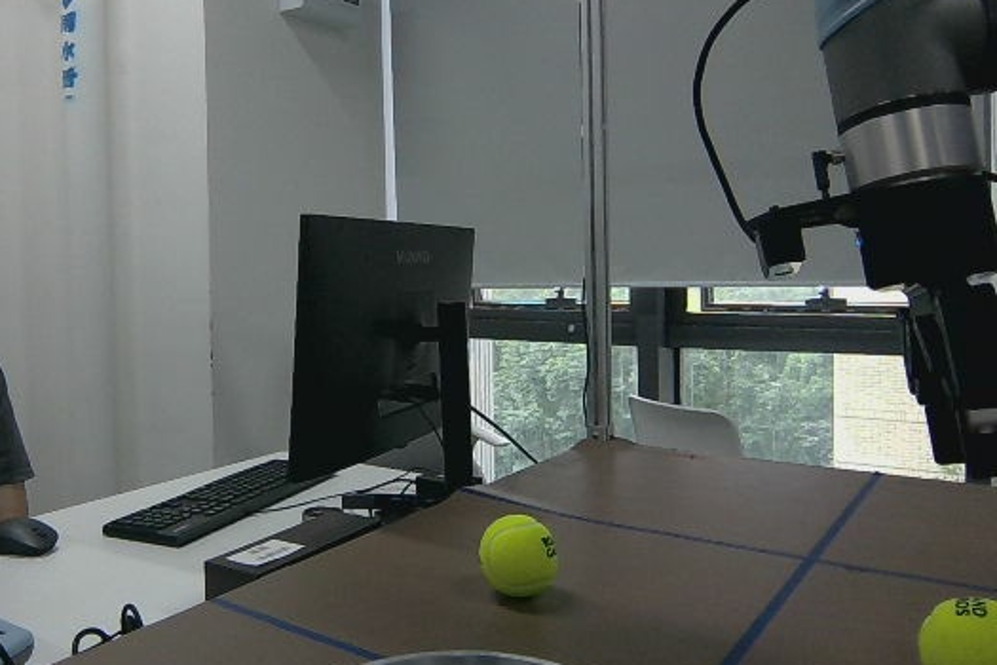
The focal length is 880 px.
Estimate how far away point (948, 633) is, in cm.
55.4
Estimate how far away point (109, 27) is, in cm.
255.7
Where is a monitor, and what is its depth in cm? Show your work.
Position in the image: (382, 285)
Edge pixels: (381, 453), (391, 222)
Size in the image = √((391 - 381)² + (453 - 222)²) = 231 px
Physical size ≈ 31.6 cm
Distance from the camera = focal length × physical size / size in the image = 880 × 31.6 / 231 = 120.4 cm
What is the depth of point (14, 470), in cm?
136.9
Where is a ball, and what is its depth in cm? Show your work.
Position in the image: (517, 551)
Edge pixels: (518, 515), (518, 595)
Size in the image = 595 - 515 = 80 px
Physical size ≈ 6.5 cm
Distance from the camera = focal length × physical size / size in the image = 880 × 6.5 / 80 = 71.5 cm
